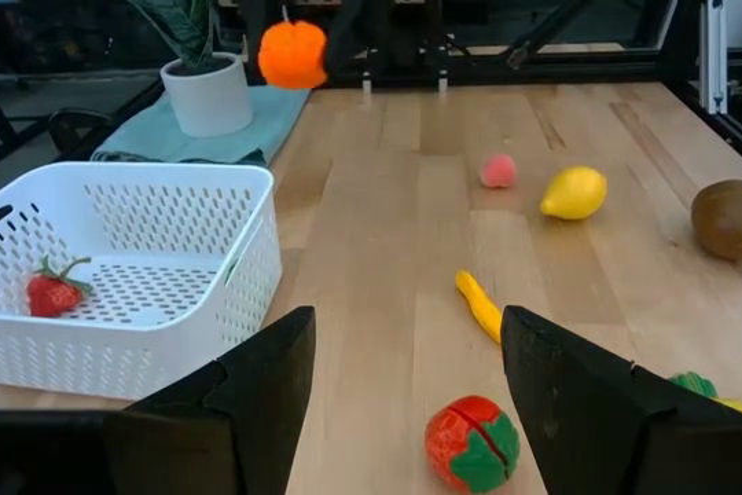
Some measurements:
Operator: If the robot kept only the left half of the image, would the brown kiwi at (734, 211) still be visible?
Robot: no
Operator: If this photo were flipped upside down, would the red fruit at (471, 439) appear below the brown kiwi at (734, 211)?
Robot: no
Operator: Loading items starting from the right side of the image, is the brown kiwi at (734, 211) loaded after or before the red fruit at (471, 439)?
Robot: before
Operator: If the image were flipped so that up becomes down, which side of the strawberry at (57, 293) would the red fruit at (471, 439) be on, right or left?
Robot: right
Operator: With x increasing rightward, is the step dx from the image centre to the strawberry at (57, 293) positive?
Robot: no
